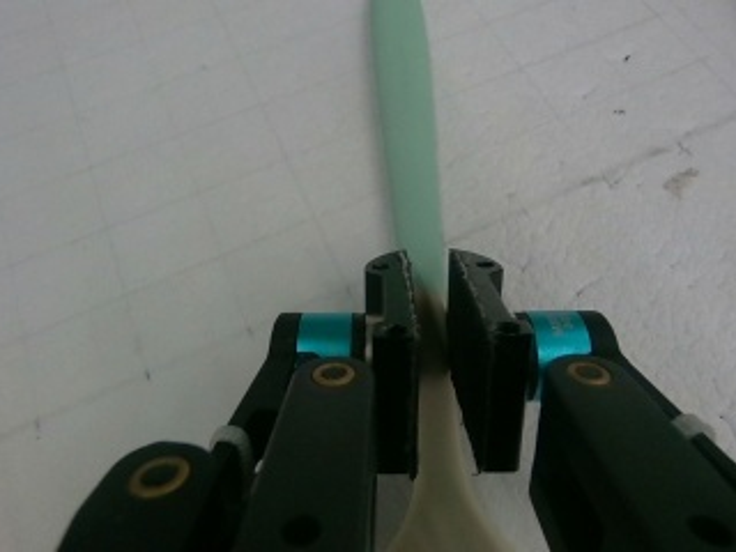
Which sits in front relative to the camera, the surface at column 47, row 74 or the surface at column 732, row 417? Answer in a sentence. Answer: Checking the surface at column 47, row 74 against the surface at column 732, row 417, the one with less depth is the surface at column 732, row 417.
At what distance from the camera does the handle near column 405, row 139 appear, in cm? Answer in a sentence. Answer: In camera coordinates, the handle near column 405, row 139 has a depth of 12.9 cm.
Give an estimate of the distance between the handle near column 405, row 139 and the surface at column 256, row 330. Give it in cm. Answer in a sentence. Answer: The distance from the handle near column 405, row 139 to the surface at column 256, row 330 is 6.1 cm.
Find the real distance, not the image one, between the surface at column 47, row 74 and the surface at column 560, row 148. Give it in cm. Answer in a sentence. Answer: The distance separating the surface at column 47, row 74 and the surface at column 560, row 148 is roughly 14.4 cm.
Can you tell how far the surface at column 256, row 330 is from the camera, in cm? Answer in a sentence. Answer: The surface at column 256, row 330 has a depth from the camera of 11.1 cm.
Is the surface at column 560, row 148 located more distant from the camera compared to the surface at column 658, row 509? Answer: Yes
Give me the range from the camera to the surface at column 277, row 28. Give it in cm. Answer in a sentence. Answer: In this image, the depth of the surface at column 277, row 28 is roughly 14.7 cm.
